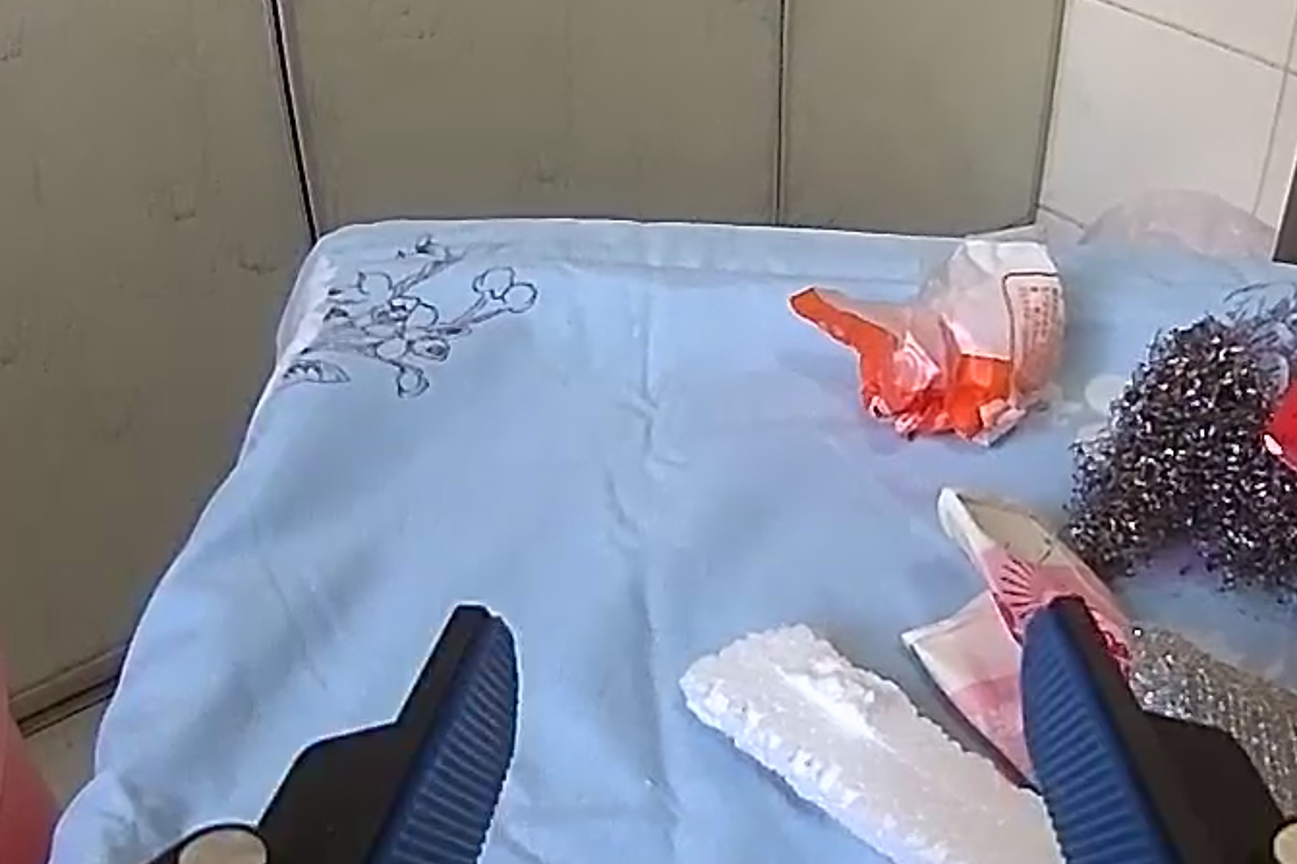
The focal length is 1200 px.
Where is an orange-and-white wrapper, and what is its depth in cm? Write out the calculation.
Pixel: (951, 343)
Endpoints: (859, 374), (1064, 314)
Size in the image = √((1064 - 859)² + (374 - 314)²) = 214 px
Real size ≈ 5.9 cm
Distance = focal length · real size / size in the image = 1200 · 5.9 / 214 = 33.1 cm
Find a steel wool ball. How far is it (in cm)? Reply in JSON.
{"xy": [1193, 449], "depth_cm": 27.6}
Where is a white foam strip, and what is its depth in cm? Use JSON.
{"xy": [884, 758], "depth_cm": 22.7}
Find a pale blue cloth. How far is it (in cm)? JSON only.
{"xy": [594, 488], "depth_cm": 30.9}
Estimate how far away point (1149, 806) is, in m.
0.085
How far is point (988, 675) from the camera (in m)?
0.254
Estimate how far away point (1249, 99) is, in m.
1.038
